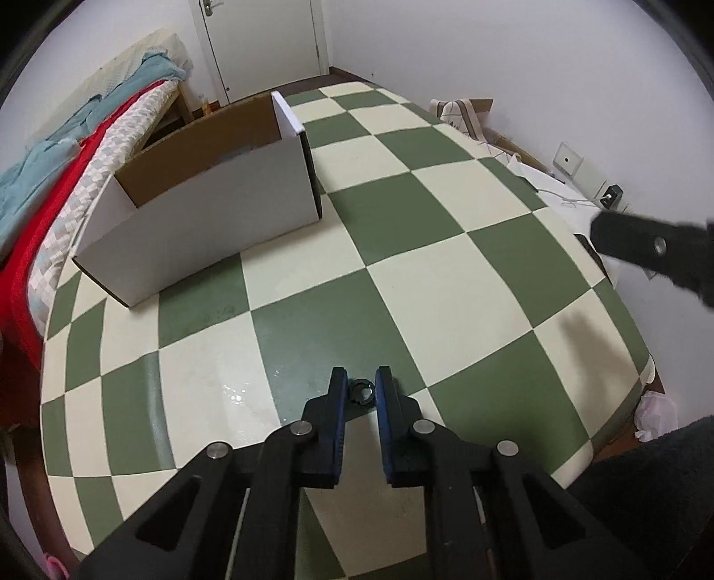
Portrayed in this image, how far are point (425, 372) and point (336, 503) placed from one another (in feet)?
0.268

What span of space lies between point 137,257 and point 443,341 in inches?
7.94

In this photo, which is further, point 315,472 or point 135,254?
point 135,254

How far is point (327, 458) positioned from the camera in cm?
6.6

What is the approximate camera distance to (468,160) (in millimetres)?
224

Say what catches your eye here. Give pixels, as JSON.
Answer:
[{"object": "small dark ring", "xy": [360, 391]}]

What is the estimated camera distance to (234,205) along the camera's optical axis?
0.486 ft

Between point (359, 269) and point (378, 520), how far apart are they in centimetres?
14.2

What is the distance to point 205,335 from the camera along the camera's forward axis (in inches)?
5.99

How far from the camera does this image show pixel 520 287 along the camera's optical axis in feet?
0.511

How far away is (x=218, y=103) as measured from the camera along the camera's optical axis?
5.025 feet

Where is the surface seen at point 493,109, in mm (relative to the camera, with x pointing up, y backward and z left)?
(666, -682, -462)

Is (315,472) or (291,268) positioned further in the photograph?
(291,268)

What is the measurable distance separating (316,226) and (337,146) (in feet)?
0.383

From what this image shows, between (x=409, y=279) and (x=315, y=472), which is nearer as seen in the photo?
(x=315, y=472)

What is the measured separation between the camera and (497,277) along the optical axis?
0.526 ft

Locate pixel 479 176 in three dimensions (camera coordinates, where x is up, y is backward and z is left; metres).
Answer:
(0.113, -0.211, -0.108)

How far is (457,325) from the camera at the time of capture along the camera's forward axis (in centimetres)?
14.7
